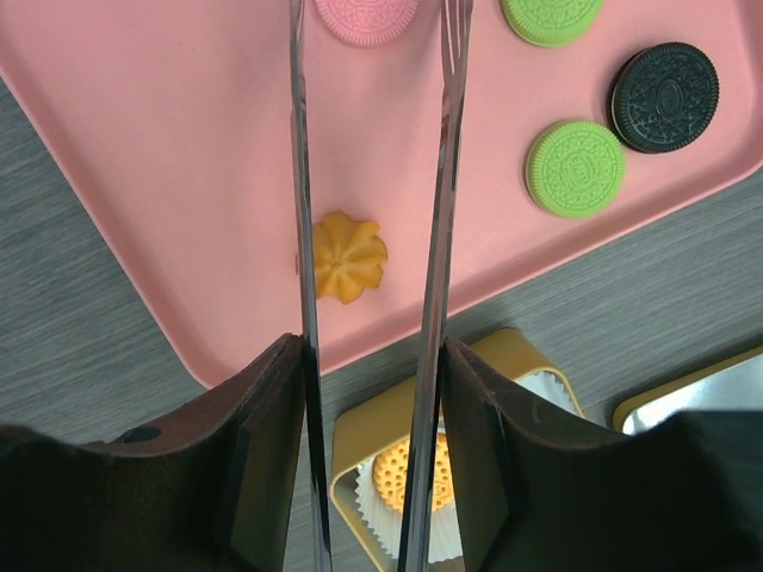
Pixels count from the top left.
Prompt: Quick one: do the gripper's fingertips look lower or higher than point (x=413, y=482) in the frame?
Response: Higher

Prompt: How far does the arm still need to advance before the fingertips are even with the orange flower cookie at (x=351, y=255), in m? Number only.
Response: 0.066

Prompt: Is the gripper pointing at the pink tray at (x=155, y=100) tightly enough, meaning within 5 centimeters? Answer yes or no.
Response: No

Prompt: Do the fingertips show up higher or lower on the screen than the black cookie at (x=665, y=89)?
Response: Lower

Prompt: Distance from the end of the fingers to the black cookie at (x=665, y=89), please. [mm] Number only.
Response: 173

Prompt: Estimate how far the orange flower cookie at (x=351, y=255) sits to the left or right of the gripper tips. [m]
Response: left 0.010

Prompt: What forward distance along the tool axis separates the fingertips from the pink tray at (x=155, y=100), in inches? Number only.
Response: 4.4

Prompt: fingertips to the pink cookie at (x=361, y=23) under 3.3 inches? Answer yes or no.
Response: No

